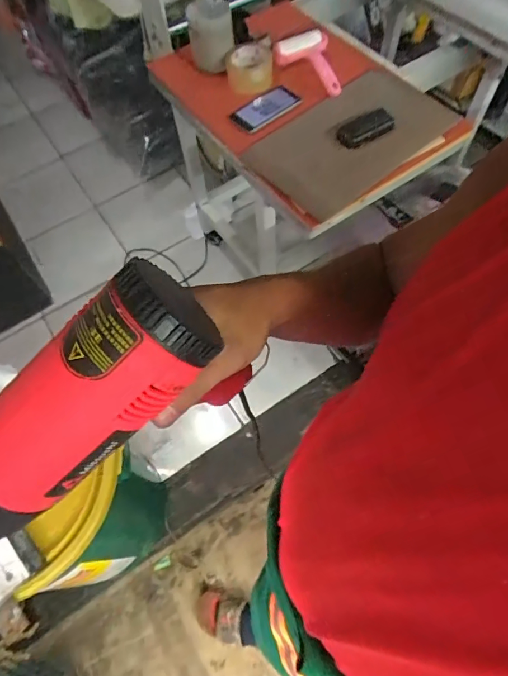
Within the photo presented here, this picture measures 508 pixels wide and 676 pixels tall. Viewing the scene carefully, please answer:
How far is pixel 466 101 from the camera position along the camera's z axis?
5.260 ft

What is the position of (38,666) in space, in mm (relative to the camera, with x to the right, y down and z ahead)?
(-572, 874, 1148)

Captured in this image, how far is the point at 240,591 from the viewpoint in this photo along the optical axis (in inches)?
50.03

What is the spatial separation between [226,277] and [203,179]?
16.75 inches

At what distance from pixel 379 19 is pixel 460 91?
0.65 m

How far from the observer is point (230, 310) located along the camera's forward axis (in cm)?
29.0

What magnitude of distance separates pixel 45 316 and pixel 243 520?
1.06 metres

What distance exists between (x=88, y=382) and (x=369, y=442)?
205mm

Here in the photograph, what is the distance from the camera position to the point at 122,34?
175.3cm

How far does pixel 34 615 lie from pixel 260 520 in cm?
67.5

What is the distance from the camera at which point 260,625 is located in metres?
0.68

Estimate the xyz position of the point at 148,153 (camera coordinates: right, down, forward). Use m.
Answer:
(-0.519, -0.908, 2.127)

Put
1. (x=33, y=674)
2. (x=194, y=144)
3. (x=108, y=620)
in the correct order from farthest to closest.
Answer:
(x=194, y=144), (x=108, y=620), (x=33, y=674)

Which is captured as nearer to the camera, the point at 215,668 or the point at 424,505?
the point at 424,505

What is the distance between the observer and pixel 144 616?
50.23 inches

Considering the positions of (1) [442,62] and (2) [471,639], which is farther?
(1) [442,62]

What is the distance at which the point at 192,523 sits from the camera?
1.30m

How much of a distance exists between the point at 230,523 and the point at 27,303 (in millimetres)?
1087

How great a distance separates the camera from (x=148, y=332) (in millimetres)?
207

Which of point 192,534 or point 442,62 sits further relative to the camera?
point 192,534

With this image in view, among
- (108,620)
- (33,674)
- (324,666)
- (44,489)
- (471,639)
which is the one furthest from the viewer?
(108,620)

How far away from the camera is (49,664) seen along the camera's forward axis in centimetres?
116.4

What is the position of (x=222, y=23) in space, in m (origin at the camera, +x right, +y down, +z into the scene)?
(-0.070, -0.707, 0.969)
